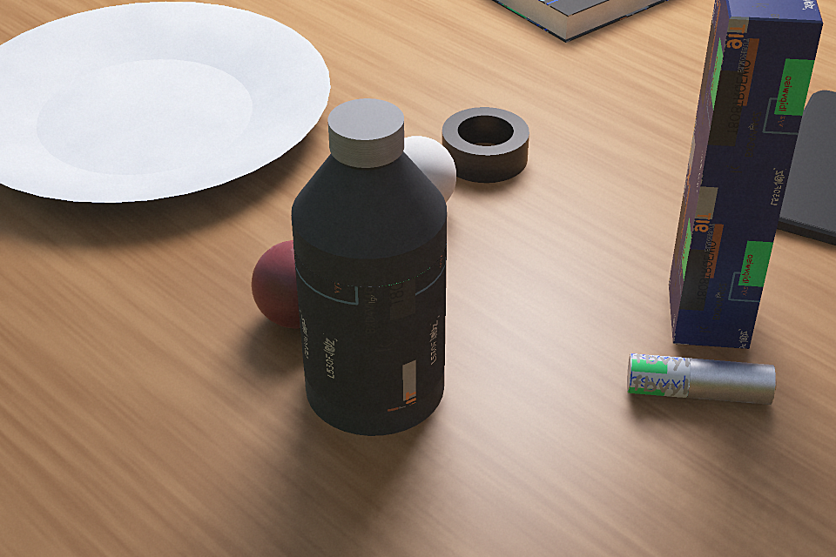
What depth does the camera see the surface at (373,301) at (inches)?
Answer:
about 20.2 in
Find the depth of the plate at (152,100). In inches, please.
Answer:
about 30.5 in
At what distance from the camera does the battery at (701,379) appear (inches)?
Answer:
about 22.4 in
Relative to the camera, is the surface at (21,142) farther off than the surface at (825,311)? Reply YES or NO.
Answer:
YES
